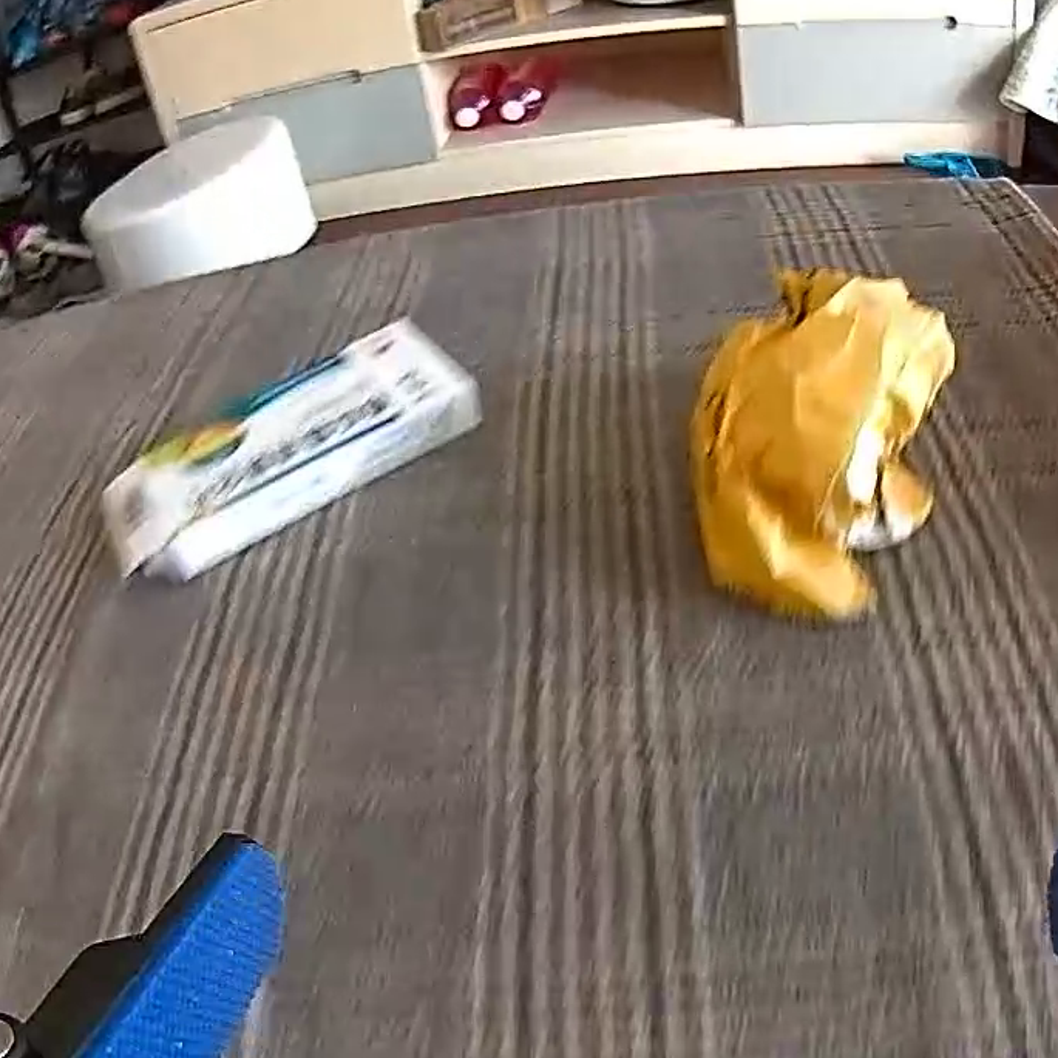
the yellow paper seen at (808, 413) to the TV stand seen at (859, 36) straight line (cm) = 132
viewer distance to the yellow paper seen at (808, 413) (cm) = 29
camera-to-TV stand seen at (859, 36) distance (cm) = 130
